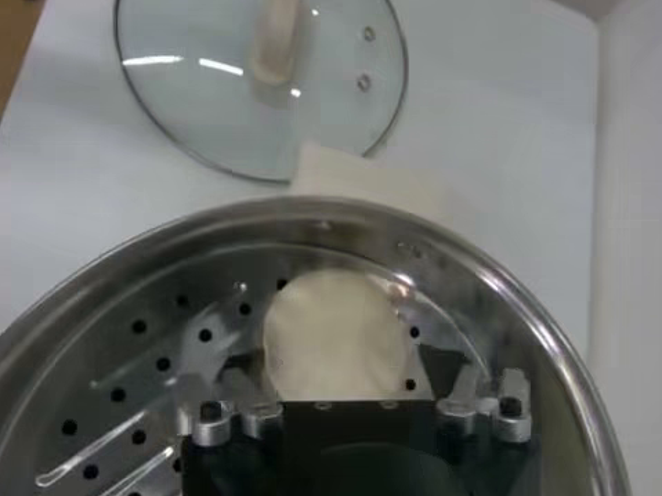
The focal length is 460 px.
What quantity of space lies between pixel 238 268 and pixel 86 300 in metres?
0.075

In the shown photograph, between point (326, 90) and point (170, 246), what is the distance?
0.977 ft

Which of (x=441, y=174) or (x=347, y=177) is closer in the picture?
(x=347, y=177)

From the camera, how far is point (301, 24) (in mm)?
460

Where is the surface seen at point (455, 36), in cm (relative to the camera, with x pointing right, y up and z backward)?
(14.0, 23.7, -51.5)

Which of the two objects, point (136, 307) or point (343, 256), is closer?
point (136, 307)

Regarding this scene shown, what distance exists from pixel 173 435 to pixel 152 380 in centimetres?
3.1

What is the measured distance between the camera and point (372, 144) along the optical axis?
1.501ft

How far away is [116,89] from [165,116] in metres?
0.049

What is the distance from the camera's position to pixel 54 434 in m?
0.207

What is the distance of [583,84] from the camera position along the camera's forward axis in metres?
0.558

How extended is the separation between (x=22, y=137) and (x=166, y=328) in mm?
252

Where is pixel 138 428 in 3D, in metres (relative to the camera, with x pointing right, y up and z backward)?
(-0.097, -0.091, -0.224)

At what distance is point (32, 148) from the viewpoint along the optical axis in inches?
14.76

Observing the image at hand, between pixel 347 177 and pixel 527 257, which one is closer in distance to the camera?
pixel 347 177

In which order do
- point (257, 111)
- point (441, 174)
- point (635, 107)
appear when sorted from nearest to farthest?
point (257, 111) < point (441, 174) < point (635, 107)

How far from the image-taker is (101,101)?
39.8 cm

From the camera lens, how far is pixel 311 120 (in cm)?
44.4

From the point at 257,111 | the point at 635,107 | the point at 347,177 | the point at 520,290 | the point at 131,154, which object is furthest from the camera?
the point at 635,107

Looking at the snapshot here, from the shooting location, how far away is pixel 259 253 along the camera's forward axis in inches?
9.77

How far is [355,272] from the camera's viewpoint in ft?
0.823

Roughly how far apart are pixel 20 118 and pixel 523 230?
1.607ft

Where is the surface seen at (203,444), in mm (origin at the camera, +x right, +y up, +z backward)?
(-41, -62, -143)
